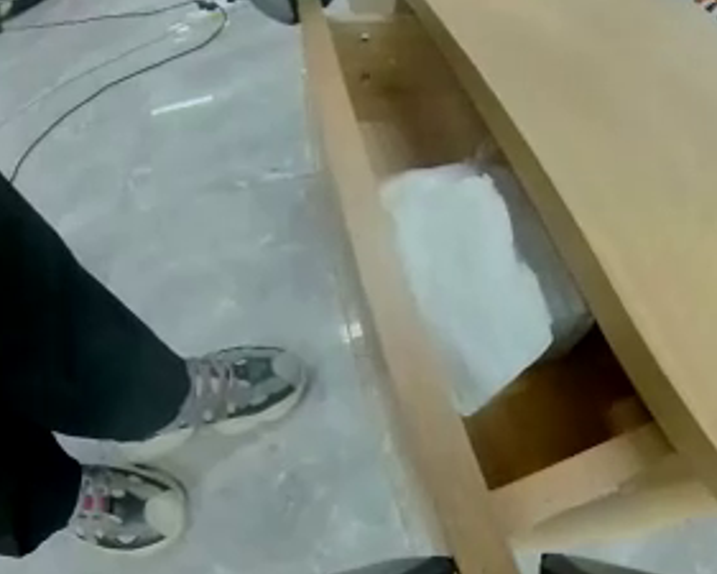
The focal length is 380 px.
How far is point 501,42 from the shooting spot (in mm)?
191

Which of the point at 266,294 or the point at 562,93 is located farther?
the point at 266,294

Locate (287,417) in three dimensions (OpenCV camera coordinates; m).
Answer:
(-0.104, 0.173, 0.529)

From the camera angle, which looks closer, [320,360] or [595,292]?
[595,292]

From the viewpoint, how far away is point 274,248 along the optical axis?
2.254 ft

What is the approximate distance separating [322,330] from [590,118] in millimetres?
492

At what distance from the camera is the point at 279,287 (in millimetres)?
645

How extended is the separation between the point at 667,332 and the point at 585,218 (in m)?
0.048

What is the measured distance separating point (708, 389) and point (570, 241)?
0.222 ft

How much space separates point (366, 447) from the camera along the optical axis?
1.625 feet

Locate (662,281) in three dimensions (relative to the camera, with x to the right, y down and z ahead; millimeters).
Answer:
(97, -6, 101)

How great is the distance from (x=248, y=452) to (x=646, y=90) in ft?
1.857

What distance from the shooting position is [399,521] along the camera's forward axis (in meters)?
0.437

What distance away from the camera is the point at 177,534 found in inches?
17.21

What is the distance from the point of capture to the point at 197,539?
450 mm

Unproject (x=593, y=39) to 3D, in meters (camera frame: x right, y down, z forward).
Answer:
(0.137, -0.173, 0.210)

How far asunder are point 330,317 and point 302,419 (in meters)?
0.159

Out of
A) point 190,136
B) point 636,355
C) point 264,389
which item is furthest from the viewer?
point 190,136

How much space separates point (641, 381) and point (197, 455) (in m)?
0.558

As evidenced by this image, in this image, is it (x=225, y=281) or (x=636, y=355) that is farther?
(x=225, y=281)

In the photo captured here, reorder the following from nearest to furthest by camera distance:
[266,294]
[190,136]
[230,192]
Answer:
[266,294]
[230,192]
[190,136]

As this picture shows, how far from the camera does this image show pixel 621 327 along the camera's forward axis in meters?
0.098

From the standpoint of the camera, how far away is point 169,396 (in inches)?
17.61
